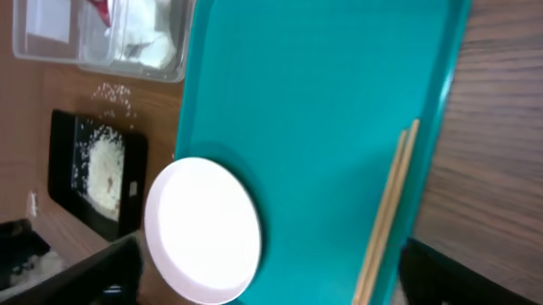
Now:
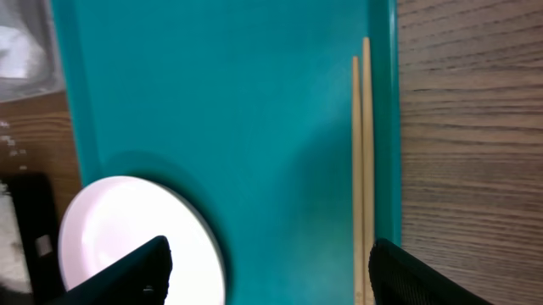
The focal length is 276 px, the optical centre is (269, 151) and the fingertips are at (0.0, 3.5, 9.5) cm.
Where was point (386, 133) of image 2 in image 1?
[412, 190]
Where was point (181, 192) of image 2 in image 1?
[244, 182]
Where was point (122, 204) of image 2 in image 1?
[198, 179]
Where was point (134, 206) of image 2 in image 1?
[206, 182]
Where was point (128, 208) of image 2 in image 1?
[201, 183]
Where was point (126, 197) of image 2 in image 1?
[203, 175]
